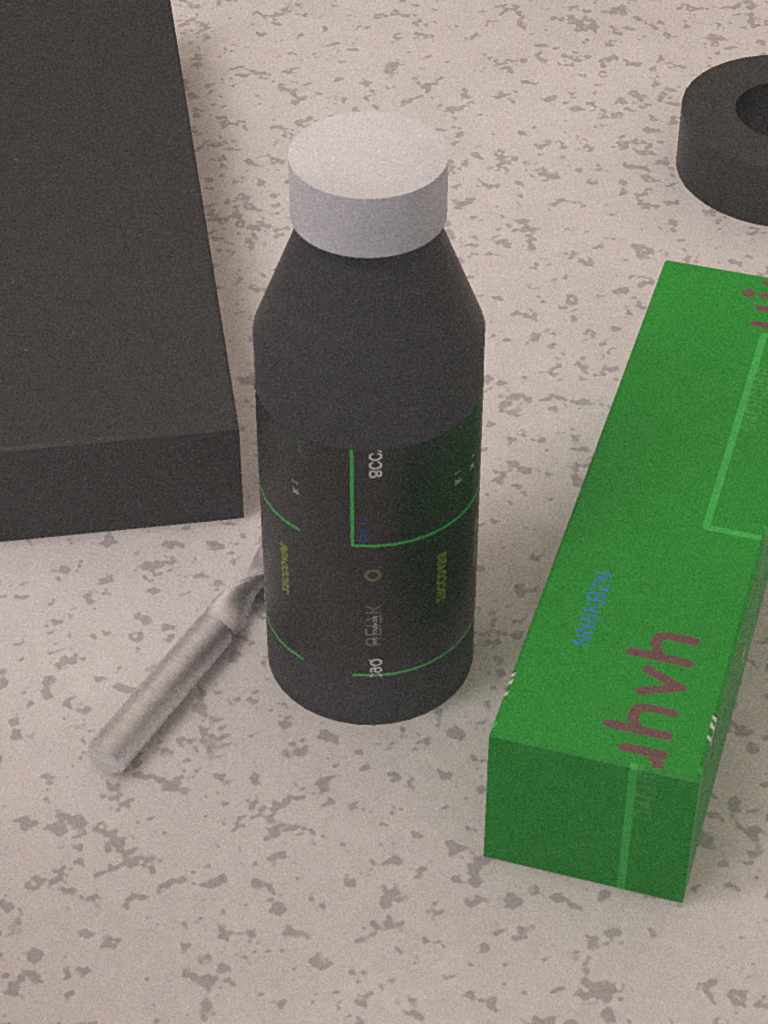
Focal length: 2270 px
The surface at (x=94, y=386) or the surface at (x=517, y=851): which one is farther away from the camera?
The surface at (x=94, y=386), it's more distant.
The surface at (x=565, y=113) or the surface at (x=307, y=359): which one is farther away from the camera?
The surface at (x=565, y=113), it's more distant.
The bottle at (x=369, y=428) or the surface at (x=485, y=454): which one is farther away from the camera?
The surface at (x=485, y=454), it's more distant.
